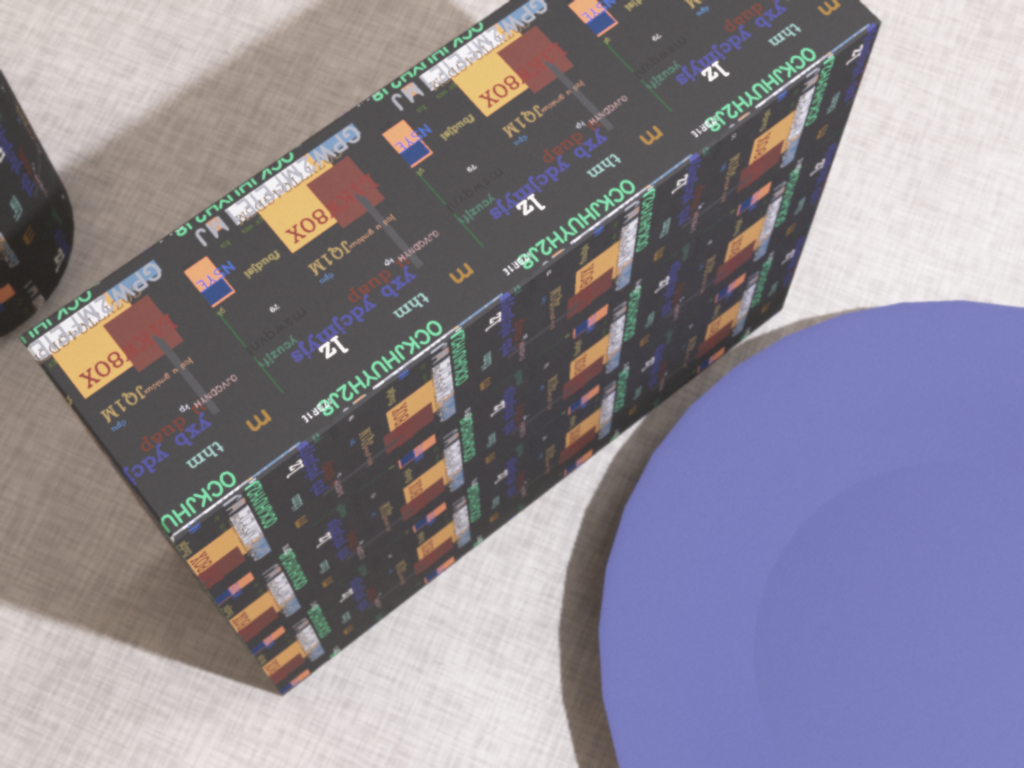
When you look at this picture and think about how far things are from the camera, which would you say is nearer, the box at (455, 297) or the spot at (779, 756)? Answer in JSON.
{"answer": "box at (455, 297)"}
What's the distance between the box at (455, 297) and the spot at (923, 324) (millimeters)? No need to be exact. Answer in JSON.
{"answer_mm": 208}
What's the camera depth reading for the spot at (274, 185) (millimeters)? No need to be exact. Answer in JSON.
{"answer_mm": 375}
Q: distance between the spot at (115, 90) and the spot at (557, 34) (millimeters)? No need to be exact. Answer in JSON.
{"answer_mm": 240}
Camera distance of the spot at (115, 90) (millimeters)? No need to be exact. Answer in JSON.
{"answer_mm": 577}
